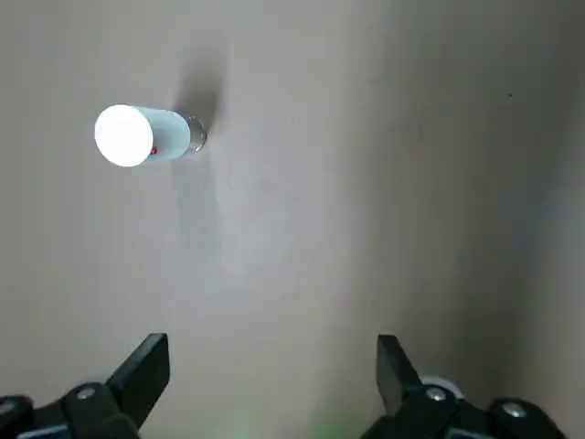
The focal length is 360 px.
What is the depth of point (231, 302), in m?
0.583
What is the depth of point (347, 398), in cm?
62.0
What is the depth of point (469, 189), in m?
0.518
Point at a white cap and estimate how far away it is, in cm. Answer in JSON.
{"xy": [124, 139], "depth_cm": 34.8}
